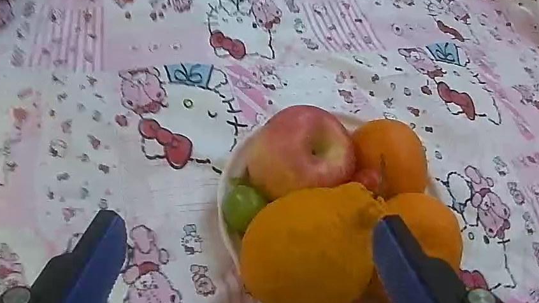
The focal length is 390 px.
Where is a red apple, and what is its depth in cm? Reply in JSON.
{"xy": [303, 148], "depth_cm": 28.1}
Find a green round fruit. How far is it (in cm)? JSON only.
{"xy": [243, 200], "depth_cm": 27.6}
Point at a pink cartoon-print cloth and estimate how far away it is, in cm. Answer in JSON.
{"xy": [112, 68], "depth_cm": 39.0}
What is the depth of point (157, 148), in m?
0.33
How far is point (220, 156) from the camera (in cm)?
34.4
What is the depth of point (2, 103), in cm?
32.4
